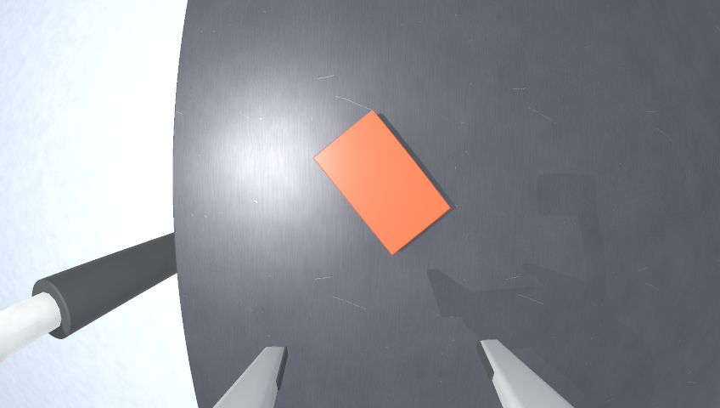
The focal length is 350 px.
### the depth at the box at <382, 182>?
31.8 centimetres.

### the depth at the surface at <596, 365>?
36.4 centimetres.

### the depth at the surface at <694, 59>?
32.4 centimetres.

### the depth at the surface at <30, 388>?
132.7 centimetres.

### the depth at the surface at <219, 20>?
33.1 centimetres.

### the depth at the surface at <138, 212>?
121.5 centimetres.

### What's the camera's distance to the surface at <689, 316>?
35.9 centimetres.

